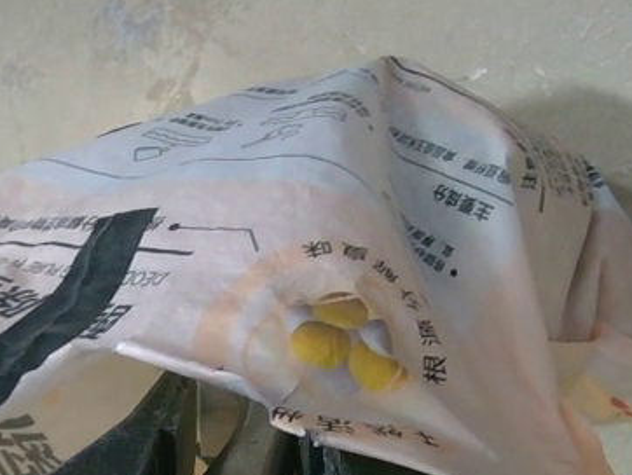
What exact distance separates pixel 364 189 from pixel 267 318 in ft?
0.135

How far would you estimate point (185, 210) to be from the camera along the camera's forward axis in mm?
141

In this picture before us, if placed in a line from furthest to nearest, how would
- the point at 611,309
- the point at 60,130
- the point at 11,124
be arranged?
1. the point at 11,124
2. the point at 60,130
3. the point at 611,309

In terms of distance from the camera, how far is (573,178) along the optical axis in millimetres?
192

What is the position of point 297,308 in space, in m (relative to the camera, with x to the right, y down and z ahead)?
(-0.003, 0.011, 0.106)

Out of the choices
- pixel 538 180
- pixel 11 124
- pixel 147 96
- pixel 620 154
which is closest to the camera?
pixel 538 180

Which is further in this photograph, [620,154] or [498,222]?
[620,154]

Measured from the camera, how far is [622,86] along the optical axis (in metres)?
0.237

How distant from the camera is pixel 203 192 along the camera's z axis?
14.6 cm

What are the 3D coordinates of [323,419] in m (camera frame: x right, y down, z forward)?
(0.001, 0.026, 0.097)

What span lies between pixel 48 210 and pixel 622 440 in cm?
20.2

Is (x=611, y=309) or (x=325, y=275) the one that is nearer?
(x=325, y=275)

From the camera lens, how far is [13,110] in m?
0.540

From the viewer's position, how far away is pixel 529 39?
0.843 feet

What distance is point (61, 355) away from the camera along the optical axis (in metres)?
0.114

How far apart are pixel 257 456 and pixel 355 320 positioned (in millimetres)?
26

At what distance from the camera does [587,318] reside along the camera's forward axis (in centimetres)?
19.0

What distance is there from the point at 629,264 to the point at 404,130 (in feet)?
0.254

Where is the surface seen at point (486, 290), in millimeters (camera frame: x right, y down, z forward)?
(34, 11, 140)

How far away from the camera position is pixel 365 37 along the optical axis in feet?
1.000

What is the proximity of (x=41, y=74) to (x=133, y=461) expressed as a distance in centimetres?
48.1

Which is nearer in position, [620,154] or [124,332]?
[124,332]

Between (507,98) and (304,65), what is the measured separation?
4.08 inches
